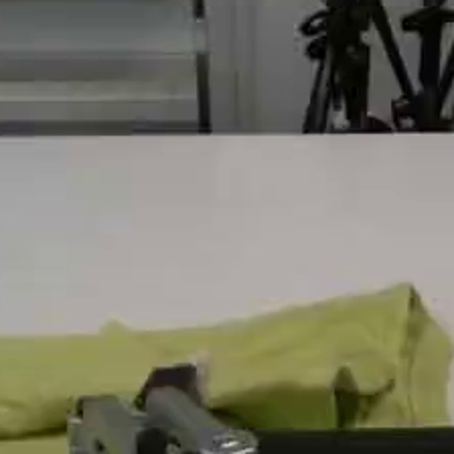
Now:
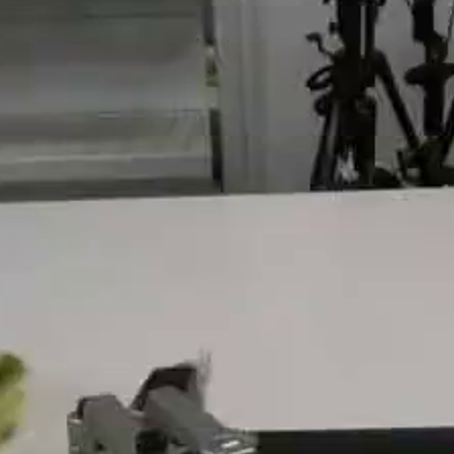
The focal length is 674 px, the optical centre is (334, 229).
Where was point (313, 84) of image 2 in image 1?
[306, 28]
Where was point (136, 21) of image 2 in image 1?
out of view
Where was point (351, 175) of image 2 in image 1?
[343, 124]
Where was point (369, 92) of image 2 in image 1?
[364, 37]
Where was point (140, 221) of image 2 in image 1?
[121, 161]
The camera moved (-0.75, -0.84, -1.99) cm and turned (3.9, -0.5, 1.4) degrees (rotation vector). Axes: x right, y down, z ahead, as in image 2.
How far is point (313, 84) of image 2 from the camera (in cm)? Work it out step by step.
In image 1: (306, 28)
Lens distortion: small
Corrected for the turn = (306, 28) rotated by (-3.9, 0.5, -1.4) degrees = (308, 78)
Parallax in y = 78 - 84 = -6 px, too small to triangulate
Estimated depth ≈ 142.1 cm
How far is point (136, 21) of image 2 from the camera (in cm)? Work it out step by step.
In image 1: out of view, so can't triangulate
Estimated depth ≈ 143.7 cm
